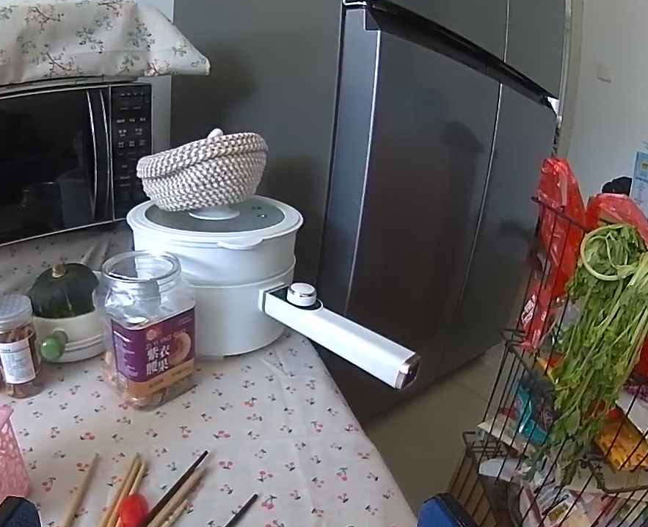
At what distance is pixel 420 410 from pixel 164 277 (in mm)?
785

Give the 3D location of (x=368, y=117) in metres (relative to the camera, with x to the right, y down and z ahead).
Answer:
(0.069, -0.211, 0.628)

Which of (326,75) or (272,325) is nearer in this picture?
(272,325)

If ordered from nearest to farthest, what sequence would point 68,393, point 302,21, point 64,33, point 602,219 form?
point 602,219 < point 68,393 < point 64,33 < point 302,21

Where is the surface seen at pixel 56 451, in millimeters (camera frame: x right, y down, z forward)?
(-278, 189, 381)

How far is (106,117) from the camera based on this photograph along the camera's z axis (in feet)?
2.12

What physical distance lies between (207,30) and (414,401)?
3.175ft

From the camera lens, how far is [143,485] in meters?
0.37

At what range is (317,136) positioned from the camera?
705 mm

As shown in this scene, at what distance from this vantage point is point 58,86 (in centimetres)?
58.0

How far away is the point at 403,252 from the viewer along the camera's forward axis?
2.581 feet

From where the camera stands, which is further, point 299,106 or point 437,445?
point 437,445

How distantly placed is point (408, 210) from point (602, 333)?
455 millimetres

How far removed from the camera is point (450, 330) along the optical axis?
1.04 meters

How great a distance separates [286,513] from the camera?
37.0 cm

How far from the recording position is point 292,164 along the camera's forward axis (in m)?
0.76

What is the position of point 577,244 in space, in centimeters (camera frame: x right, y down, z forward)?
(29.8, -3.9, 47.3)

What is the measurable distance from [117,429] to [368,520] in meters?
0.29

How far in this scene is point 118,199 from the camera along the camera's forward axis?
0.71 m

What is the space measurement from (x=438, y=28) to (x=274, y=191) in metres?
0.42

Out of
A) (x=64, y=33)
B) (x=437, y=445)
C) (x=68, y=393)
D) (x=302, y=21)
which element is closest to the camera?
(x=68, y=393)

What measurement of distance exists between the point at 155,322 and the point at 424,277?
0.56m

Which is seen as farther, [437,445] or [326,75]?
[437,445]
